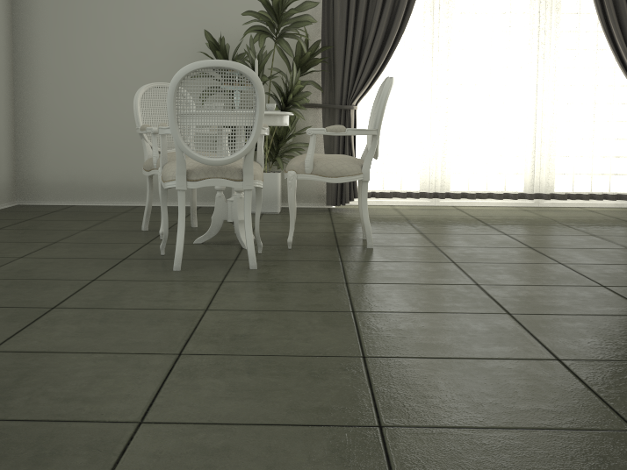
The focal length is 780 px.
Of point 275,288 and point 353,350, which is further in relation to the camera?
point 275,288

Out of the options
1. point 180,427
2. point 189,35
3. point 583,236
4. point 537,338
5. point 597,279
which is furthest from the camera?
point 189,35

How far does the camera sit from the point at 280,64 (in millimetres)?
7117

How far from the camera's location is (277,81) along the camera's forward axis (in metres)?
7.14

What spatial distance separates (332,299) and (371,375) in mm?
1034

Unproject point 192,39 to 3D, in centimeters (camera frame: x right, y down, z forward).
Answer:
(-112, -182, 708)

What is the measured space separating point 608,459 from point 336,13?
223 inches

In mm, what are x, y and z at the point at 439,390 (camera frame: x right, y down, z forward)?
(348, 430, 2183)

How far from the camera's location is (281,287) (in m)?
3.57

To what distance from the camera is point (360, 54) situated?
694 centimetres

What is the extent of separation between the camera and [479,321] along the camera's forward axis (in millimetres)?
2979

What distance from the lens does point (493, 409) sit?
2.04 m

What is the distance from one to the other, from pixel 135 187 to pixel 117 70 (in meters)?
1.10

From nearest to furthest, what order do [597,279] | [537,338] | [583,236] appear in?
[537,338] → [597,279] → [583,236]

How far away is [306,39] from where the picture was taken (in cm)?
666

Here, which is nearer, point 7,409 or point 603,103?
point 7,409

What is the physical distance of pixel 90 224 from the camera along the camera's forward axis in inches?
230

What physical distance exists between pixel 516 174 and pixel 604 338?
15.0 feet

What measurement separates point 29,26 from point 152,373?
5744mm

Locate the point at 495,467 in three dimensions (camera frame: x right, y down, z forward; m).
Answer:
(0.39, 0.50, 1.70)

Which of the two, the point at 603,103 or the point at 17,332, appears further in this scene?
the point at 603,103

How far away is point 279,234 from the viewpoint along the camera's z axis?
536 cm

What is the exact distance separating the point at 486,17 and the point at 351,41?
129cm
